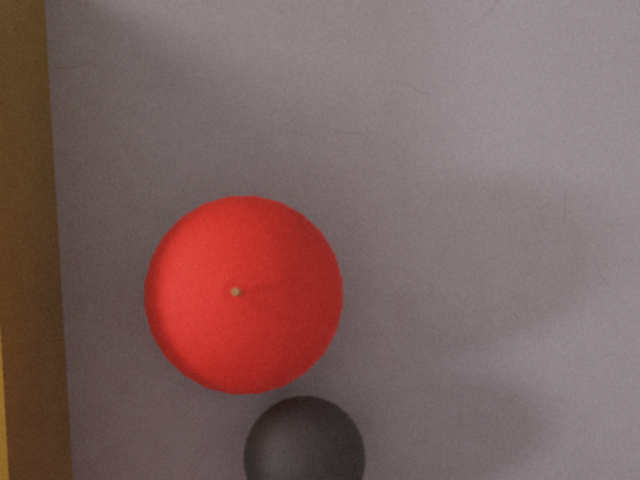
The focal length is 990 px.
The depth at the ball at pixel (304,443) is 33 cm.
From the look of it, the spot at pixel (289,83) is 38 cm from the camera.
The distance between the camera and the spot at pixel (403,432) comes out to 37 cm.
